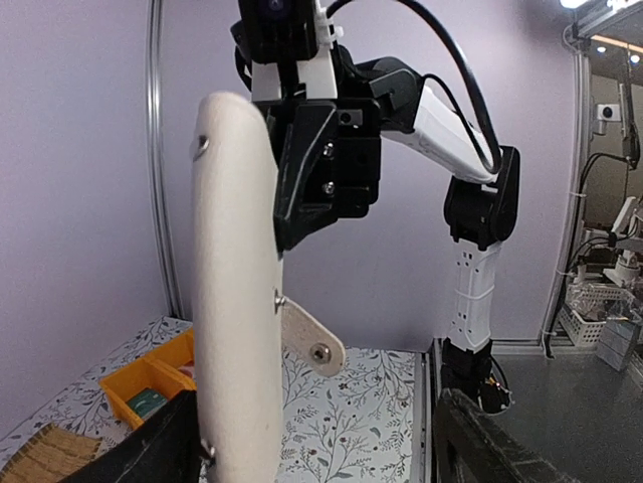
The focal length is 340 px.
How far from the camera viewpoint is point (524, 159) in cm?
62.9

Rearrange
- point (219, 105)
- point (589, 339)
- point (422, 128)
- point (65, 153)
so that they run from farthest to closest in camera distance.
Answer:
point (589, 339)
point (65, 153)
point (422, 128)
point (219, 105)

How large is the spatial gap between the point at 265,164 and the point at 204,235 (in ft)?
0.100

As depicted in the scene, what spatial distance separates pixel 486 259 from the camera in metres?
0.446

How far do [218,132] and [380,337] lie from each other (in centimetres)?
82.0

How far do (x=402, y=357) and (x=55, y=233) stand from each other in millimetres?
797

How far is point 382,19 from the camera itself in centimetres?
62.4

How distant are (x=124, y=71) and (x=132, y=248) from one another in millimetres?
448

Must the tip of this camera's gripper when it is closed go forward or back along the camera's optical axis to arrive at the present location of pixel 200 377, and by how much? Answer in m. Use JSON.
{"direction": "back", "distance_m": 0.023}

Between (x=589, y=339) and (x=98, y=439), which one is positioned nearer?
(x=98, y=439)

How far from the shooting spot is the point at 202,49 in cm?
73.5

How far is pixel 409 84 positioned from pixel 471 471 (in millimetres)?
274

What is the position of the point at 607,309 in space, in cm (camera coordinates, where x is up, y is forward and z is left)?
(-20.9, 72.6, -83.1)

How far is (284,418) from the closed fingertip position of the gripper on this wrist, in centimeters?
54.1

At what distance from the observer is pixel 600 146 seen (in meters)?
0.551

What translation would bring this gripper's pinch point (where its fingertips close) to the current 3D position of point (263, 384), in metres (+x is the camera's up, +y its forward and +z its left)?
(0.015, -0.014, 0.014)

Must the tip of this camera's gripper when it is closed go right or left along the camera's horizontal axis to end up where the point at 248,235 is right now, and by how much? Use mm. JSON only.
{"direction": "left", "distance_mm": 17}

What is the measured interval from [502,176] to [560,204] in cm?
38.0

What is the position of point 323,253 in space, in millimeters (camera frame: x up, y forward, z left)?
(-38, 803, -11)

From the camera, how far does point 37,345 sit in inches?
19.76

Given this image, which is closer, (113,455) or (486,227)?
(113,455)

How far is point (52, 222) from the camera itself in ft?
1.797

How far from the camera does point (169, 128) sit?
2.679 ft

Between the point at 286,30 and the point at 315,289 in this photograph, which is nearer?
the point at 286,30

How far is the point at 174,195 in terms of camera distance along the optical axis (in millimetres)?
868

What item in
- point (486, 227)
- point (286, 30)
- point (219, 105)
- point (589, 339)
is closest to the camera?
point (219, 105)

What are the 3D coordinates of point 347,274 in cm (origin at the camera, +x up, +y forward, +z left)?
(-8.8, 80.3, -6.8)
